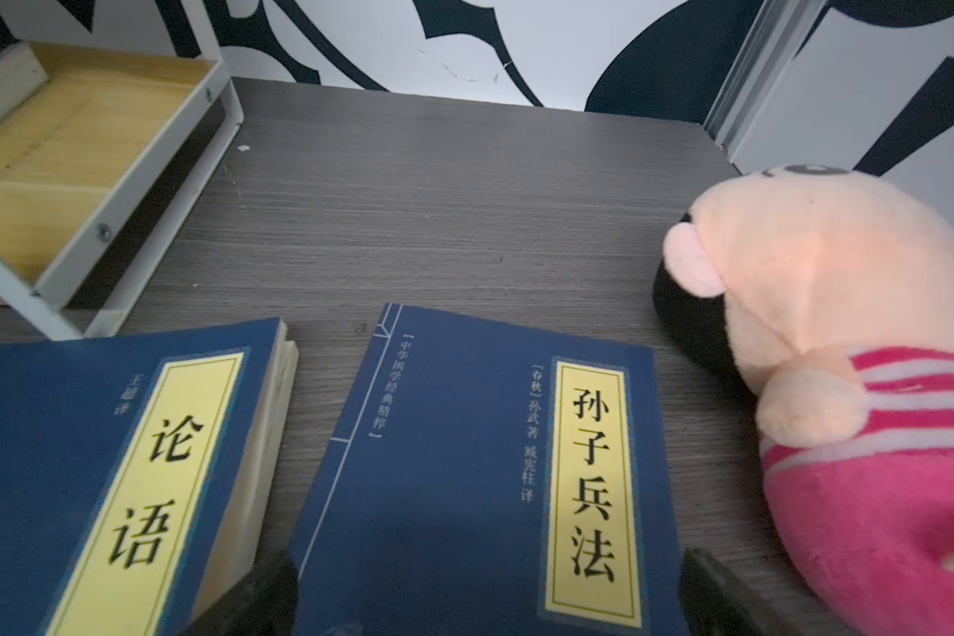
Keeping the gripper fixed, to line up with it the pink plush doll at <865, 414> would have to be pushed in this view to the left.
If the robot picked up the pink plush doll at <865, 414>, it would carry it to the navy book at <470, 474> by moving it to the left in the frame.
